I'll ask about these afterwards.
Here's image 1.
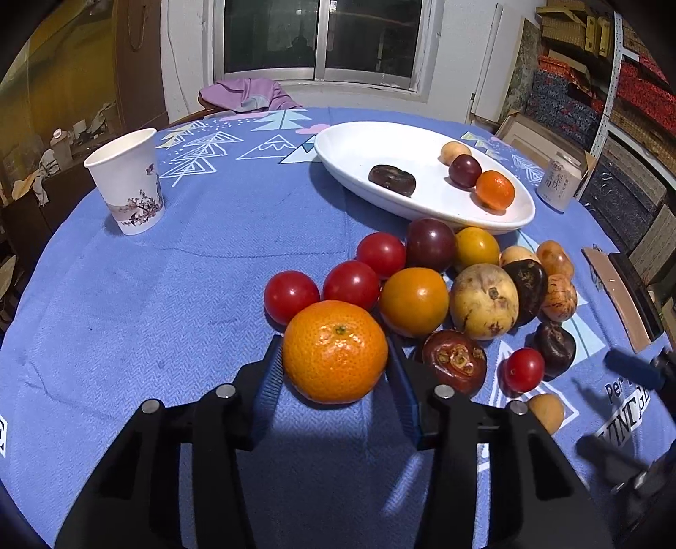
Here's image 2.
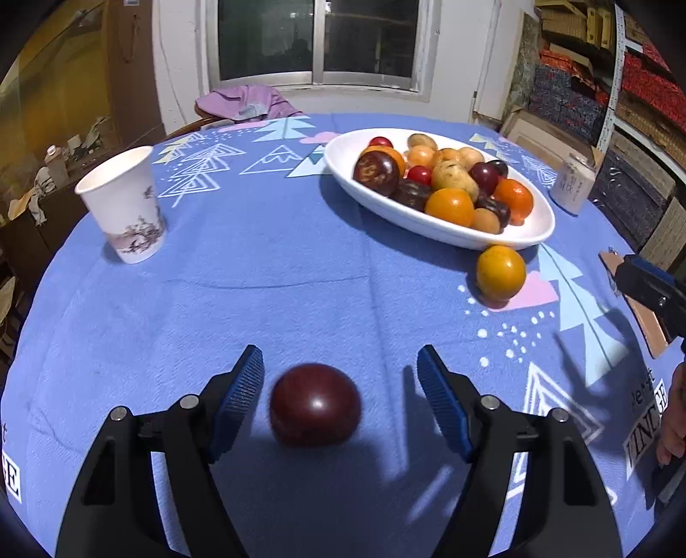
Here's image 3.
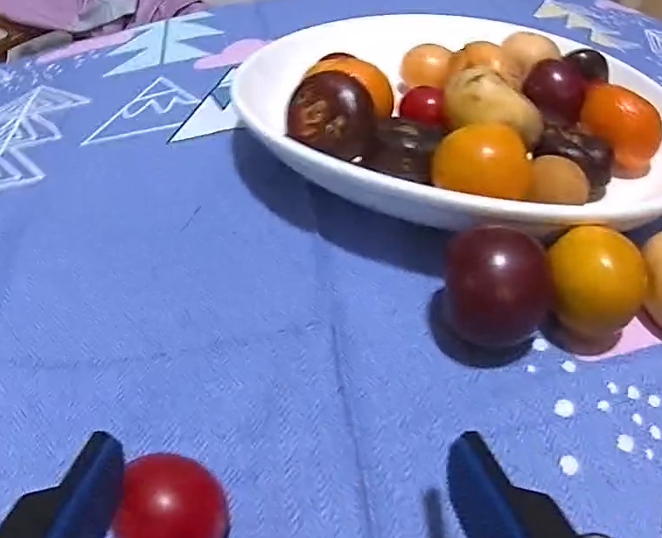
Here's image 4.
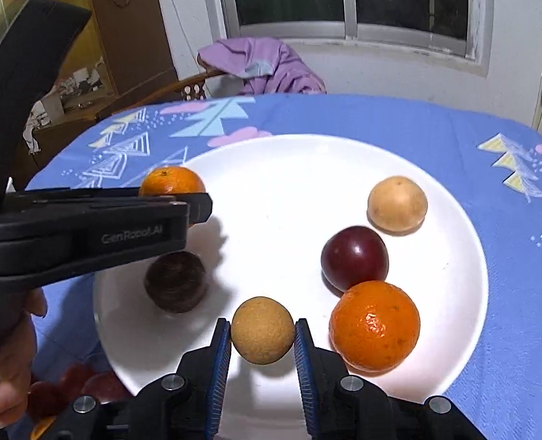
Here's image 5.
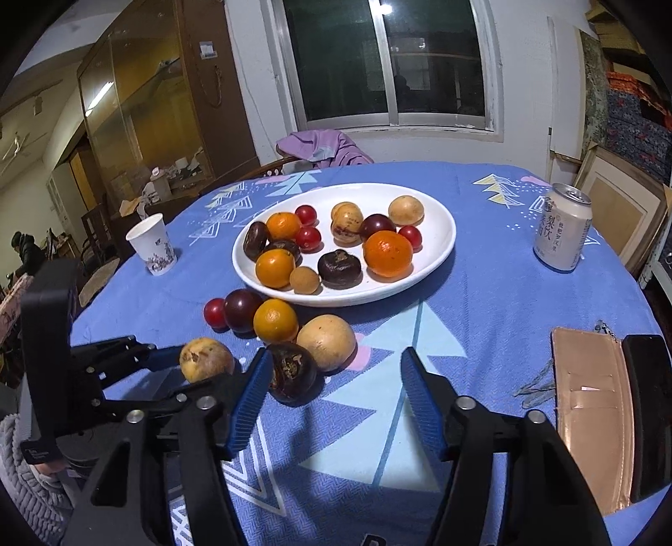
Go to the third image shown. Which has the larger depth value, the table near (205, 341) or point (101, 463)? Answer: the table near (205, 341)
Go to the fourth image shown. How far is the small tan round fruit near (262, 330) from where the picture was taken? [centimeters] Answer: around 10.9cm
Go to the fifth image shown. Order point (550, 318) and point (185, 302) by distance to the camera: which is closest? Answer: point (550, 318)
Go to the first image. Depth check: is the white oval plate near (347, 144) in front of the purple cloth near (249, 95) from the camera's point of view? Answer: yes
